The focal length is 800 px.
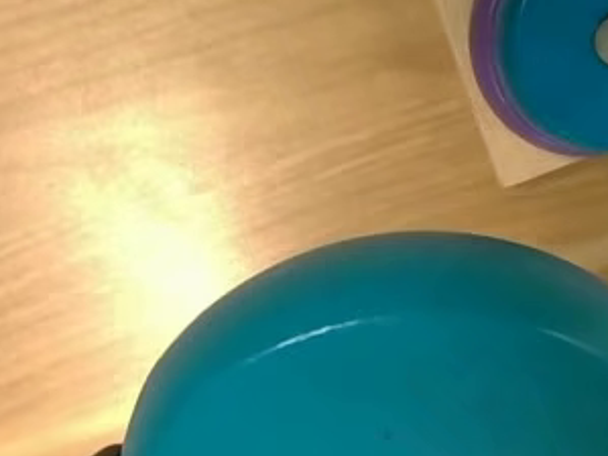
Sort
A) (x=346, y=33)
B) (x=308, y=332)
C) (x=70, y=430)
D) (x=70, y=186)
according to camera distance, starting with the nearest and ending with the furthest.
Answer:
1. (x=308, y=332)
2. (x=346, y=33)
3. (x=70, y=186)
4. (x=70, y=430)

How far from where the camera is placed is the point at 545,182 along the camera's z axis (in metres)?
0.29

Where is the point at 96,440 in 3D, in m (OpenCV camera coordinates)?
(-0.081, 0.084, 0.328)

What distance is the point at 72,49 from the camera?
0.919ft

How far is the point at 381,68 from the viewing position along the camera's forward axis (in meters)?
0.28

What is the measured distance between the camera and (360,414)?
7.6 cm

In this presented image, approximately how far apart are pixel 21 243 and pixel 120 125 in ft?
0.19

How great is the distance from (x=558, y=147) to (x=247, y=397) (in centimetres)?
18.8

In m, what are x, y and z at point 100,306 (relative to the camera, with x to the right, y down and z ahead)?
(-0.075, 0.029, 0.310)

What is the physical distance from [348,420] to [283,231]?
22.3 centimetres

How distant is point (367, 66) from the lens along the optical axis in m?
0.28

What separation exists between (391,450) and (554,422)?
1.6cm

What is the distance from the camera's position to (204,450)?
0.262ft

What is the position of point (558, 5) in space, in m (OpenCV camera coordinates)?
(0.069, -0.060, 0.208)

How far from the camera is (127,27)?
10.90 inches

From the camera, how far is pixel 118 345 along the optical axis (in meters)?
0.32

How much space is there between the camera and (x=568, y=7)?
8.19 inches

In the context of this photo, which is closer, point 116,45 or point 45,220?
point 116,45

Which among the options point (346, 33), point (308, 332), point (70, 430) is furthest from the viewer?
point (70, 430)

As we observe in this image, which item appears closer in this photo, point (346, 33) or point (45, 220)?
point (346, 33)

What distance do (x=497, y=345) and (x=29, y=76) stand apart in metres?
0.24

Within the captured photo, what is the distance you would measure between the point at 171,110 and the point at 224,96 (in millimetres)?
19

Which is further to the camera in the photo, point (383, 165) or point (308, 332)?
point (383, 165)
